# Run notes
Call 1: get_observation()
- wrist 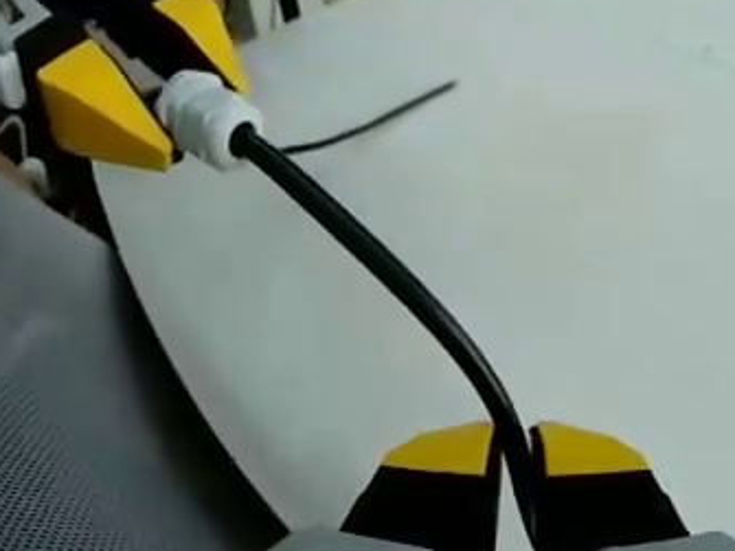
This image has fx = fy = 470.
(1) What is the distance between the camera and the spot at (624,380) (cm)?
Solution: approx. 21 centimeters
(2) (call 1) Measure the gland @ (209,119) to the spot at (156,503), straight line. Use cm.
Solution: approx. 22 centimeters
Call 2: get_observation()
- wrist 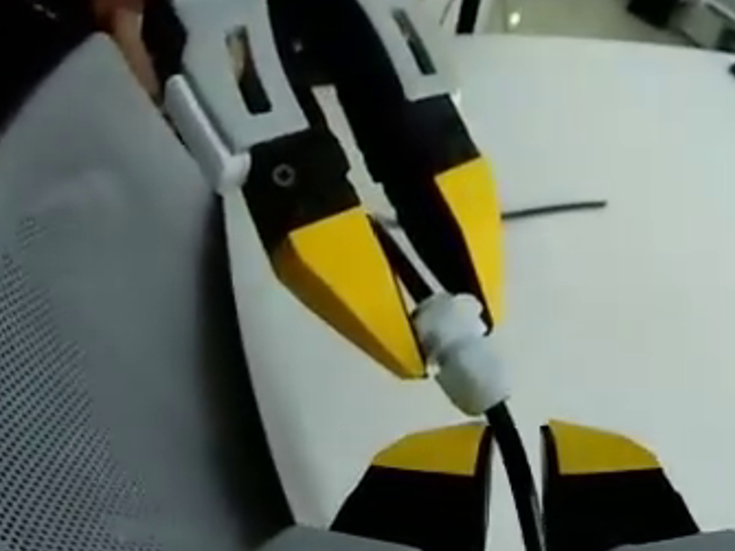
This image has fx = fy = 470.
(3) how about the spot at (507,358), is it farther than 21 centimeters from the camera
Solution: yep
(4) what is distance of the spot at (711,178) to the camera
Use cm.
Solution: approx. 44 centimeters
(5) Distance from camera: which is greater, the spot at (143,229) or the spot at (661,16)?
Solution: the spot at (661,16)
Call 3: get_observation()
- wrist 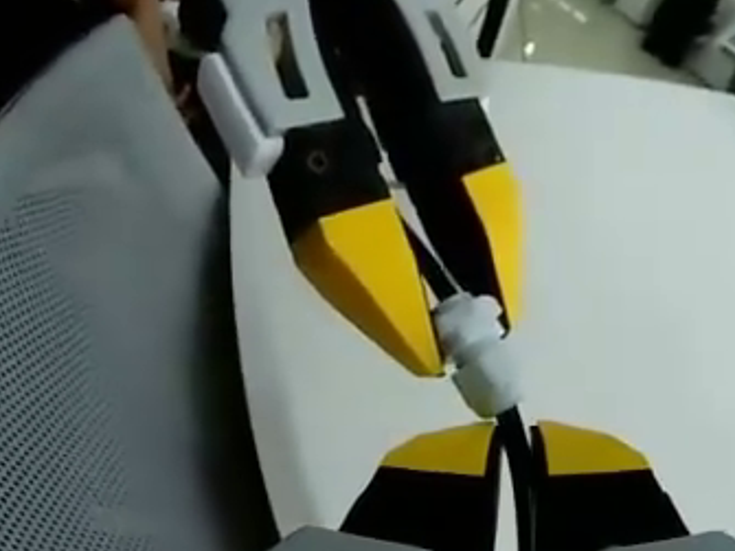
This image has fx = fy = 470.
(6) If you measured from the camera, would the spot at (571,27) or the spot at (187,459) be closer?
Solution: the spot at (187,459)
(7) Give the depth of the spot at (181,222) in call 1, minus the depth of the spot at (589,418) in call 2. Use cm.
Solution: 9 centimeters
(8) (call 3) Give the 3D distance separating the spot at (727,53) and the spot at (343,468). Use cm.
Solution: approx. 310 centimeters
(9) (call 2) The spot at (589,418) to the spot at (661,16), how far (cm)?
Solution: approx. 362 centimeters
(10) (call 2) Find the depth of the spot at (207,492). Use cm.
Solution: approx. 25 centimeters
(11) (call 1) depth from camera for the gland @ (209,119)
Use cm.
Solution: approx. 11 centimeters
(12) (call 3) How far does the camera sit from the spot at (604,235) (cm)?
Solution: approx. 40 centimeters
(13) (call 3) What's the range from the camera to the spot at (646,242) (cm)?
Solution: approx. 40 centimeters
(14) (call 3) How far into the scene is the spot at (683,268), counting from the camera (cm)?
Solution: approx. 38 centimeters
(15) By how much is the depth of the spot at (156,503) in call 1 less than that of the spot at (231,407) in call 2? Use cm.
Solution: 7 centimeters
